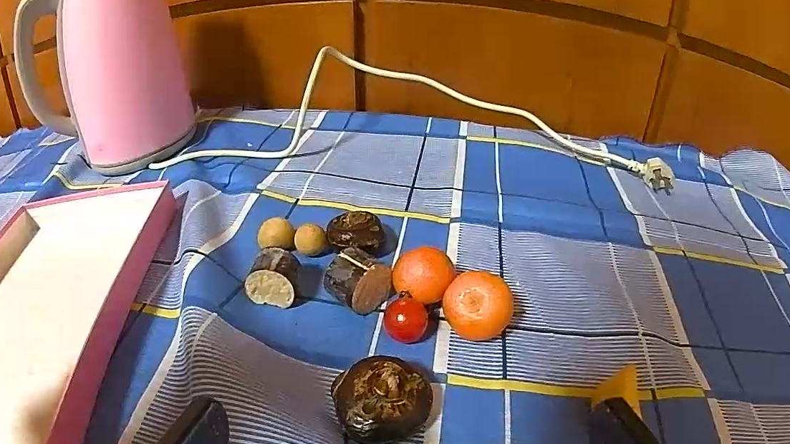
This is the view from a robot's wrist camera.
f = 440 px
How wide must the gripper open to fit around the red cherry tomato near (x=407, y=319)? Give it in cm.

about 2.5 centimetres

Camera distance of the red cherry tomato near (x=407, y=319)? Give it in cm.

about 25.1 centimetres

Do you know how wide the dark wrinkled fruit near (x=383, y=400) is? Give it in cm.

about 4.8 centimetres

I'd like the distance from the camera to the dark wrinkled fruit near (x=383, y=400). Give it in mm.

about 201 millimetres

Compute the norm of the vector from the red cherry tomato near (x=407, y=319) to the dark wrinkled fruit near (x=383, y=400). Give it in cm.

about 6.1 centimetres

